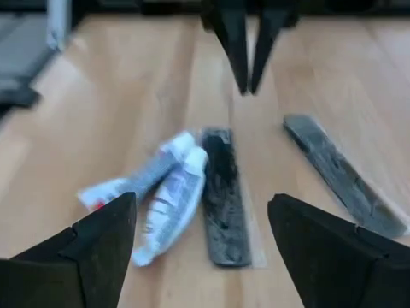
- Operator check: the dark pack at column 223, row 197 left or right of TCP?
- Right.
- Still short of the dark pack at column 223, row 197 after the jaws advance 50 millimeters straight ahead? Write 1 for yes and 0 for no.
- 1
- Lateral shift needed to align the end effector with the tubes at column 175, row 198? (in mm)
- Left 10 millimeters.
- How far should I advance the hand so its fingertips are level with the tubes at column 175, row 198? (in mm)
- ~71 millimeters.
